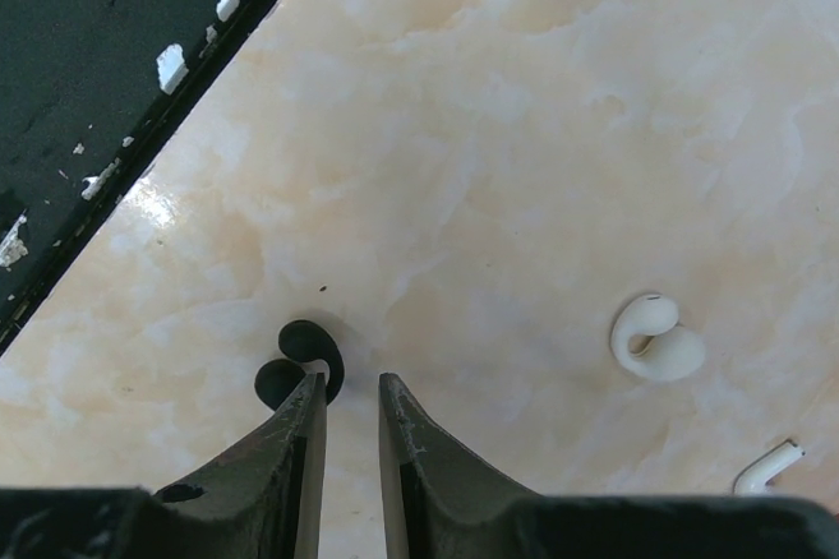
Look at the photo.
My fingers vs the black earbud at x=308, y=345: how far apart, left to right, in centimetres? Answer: left: 1.3 centimetres
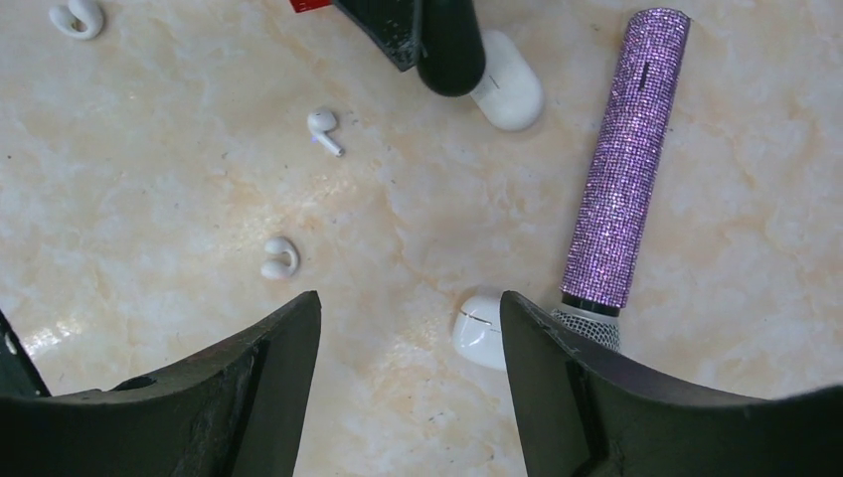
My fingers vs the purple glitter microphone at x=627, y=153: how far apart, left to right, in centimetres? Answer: right: 12.8 centimetres
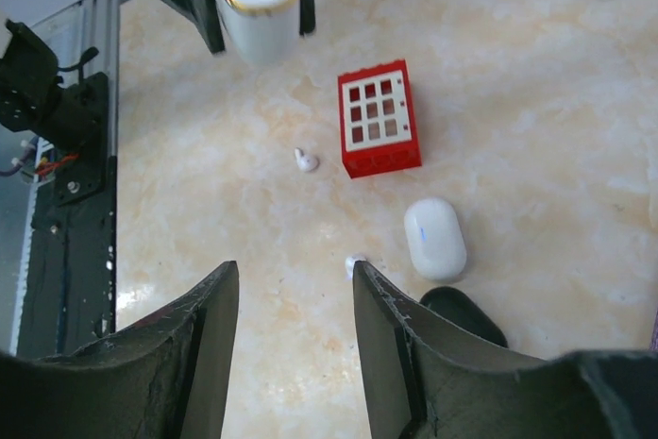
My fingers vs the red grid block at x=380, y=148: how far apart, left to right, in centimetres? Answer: right: 6.5 centimetres
